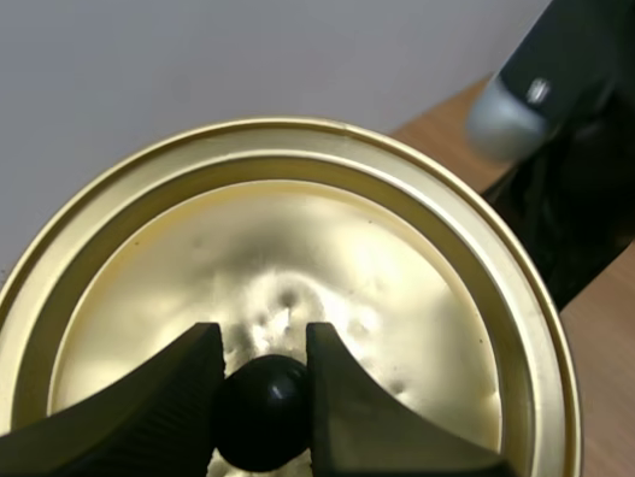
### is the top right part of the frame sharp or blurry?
blurry

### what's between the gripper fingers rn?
a round black knob

### Going by depth from the camera, is pixel 282,18 the nearer one relative to the lid @ 403,275?
No.

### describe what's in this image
Close-up of a dented gold-coloured round lid with dark gripper fingers at a black knob on it, a plain grey surface behind, and a blurry black object over a wood-look surface on the right.

